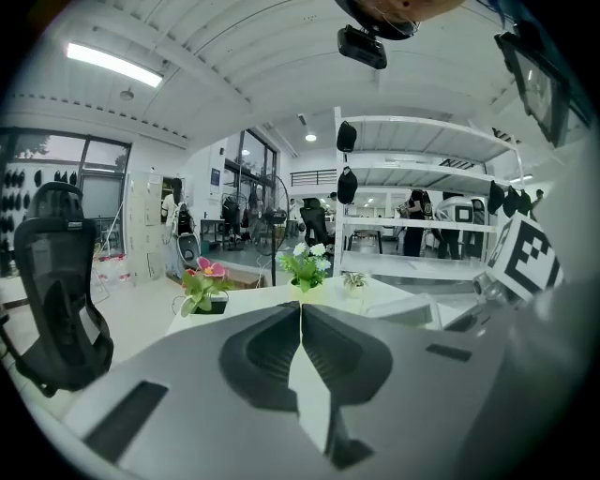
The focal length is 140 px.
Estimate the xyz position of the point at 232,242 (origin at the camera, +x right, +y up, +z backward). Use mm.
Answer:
(-2065, -149, -4171)

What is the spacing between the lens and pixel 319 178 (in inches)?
274.50

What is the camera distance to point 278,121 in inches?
184.48

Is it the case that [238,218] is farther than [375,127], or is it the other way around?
[238,218]

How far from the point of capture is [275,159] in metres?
6.66

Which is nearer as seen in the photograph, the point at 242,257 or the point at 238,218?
the point at 242,257

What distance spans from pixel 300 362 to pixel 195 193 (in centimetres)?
388.2

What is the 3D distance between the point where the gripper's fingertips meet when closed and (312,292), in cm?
23.2

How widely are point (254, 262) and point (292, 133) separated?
600.9 cm

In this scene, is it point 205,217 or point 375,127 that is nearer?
point 375,127

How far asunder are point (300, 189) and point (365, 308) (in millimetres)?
7586

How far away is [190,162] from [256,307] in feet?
12.77

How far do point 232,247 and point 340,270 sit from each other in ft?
10.73

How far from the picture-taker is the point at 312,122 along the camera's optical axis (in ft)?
15.37

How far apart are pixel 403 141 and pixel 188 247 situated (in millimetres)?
3072

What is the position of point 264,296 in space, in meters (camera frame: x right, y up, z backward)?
(-0.107, -0.185, -0.416)

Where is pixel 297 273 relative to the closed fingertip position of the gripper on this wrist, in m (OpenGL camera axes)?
(-0.012, -0.038, -0.244)

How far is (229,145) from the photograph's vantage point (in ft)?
12.97

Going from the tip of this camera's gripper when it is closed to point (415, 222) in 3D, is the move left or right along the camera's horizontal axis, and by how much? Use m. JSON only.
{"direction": "right", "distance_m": 0.826}

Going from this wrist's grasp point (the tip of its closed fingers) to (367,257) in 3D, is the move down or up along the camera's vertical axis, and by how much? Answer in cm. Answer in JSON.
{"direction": "down", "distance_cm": 14.1}

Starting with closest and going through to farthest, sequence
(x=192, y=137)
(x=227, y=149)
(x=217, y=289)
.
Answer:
(x=217, y=289)
(x=192, y=137)
(x=227, y=149)

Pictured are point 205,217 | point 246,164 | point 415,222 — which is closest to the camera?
point 415,222

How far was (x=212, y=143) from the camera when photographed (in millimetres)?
2332

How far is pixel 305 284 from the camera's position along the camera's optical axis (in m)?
0.33

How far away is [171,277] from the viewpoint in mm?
1943

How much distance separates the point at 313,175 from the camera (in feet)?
23.15

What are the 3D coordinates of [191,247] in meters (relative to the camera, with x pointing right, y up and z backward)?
(-1.671, -0.162, -1.890)
